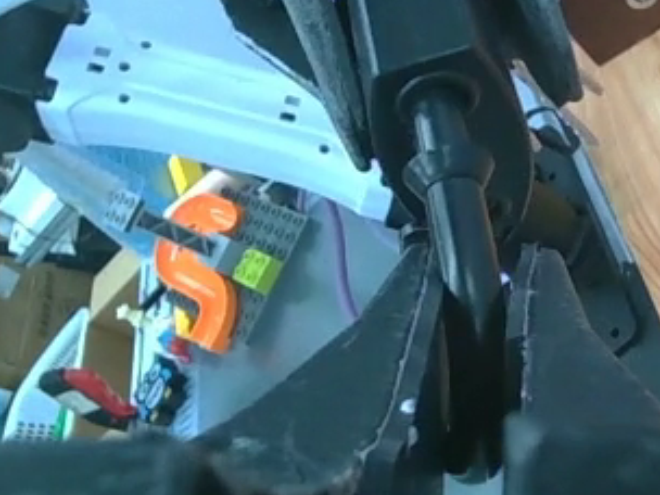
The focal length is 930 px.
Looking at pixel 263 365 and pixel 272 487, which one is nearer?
pixel 272 487

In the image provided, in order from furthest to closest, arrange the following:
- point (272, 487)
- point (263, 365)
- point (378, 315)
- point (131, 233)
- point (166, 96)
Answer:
point (131, 233) → point (263, 365) → point (166, 96) → point (378, 315) → point (272, 487)

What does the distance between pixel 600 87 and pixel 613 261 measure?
0.482 ft

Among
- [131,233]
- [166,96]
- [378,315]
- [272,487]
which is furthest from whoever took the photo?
[131,233]

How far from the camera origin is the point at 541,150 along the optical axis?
651mm

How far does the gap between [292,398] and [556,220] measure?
506 mm

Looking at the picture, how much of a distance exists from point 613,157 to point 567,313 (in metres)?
0.53

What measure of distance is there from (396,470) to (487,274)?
5.7 cm

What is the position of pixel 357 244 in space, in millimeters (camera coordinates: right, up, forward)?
(27, 4, 821)

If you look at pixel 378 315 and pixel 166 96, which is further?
pixel 166 96

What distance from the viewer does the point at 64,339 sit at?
53.98 inches

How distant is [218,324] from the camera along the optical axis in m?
0.89

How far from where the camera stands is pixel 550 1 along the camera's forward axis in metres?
0.16

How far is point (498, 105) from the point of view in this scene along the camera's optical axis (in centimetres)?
14.3

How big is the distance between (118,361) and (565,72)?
3.451ft

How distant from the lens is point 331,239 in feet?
2.81

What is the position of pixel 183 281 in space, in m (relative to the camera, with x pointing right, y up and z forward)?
(-0.130, -0.029, 0.917)

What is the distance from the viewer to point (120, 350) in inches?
46.01

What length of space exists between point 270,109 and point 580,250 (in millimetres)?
213

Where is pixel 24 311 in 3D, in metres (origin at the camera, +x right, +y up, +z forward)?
(-0.949, -0.193, 3.252)

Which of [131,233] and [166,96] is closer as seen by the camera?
[166,96]

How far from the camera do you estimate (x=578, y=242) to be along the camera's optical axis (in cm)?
57.7

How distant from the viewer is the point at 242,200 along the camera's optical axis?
94.3 cm
